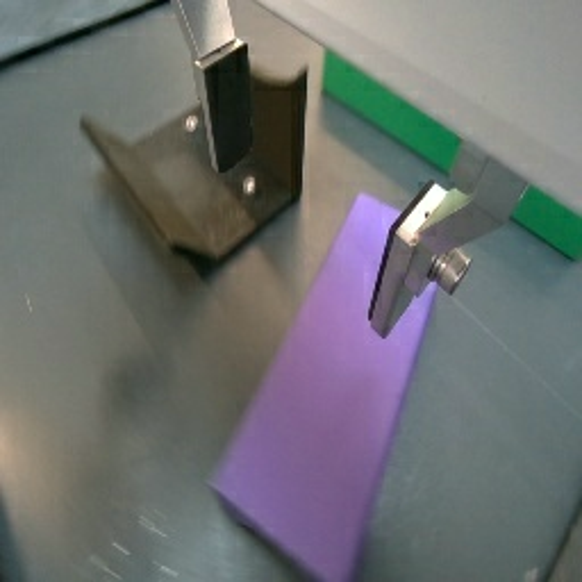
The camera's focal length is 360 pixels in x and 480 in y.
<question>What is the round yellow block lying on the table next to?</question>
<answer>The block on the table is not round and yellow; it is long, rectangular and purple.</answer>
<question>Please tell me the depth of the point at (433, 160) as seen from the camera. No need to be exact. Reply in plain English.</question>
<answer>The estimated depth of the point at (433, 160) from the camera is 28 centimeters.</answer>
<question>Along the viewing direction, how far away is the point at (330, 205)? No need to be exact. Reply in plain English.</question>
<answer>The range from the camera to the point at (330, 205) is 26 centimeters.</answer>
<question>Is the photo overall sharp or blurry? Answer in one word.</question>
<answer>Blurry</answer>
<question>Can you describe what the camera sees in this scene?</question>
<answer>Two metal gripper fingers reach over a grey, scratched surface. A long purple block lies below them, next to a dark, angular bracket-like piece fastened with two screws. Part of a green object shows at the upper right, behind a grey part that blocks the view.</answer>
<question>Which lies at the greater depth: the point at (205, 173) or the point at (187, 239)? Reply in plain English.</question>
<answer>Of the point at (205, 173) and the point at (187, 239), the one with the larger depth is the point at (205, 173).</answer>
